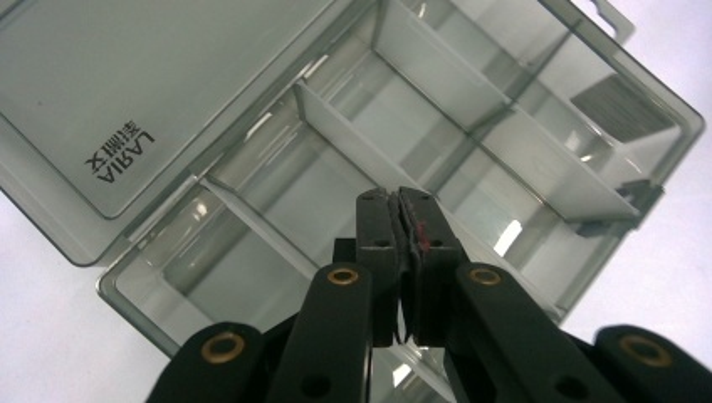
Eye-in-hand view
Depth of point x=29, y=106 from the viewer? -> Its depth is about 15.9 centimetres.
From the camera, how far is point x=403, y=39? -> That's 14.9 centimetres.
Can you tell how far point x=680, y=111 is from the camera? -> Around 14.4 centimetres.
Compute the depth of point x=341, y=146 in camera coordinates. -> Its depth is about 16.1 centimetres.
